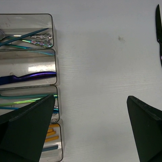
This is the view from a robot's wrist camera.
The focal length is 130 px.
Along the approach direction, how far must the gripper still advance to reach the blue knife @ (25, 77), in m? The gripper's remaining advance to be level with the blue knife @ (25, 77) is 0.129m.
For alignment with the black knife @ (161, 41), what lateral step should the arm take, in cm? For the fingers to line up with the black knife @ (161, 41), the hand should shift 19.7cm right.
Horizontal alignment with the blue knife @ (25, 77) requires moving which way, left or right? With the gripper as reference, the blue knife @ (25, 77) sits to the left.
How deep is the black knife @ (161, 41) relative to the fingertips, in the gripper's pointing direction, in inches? The approach depth from the fingertips to the black knife @ (161, 41) is about 10.1in.
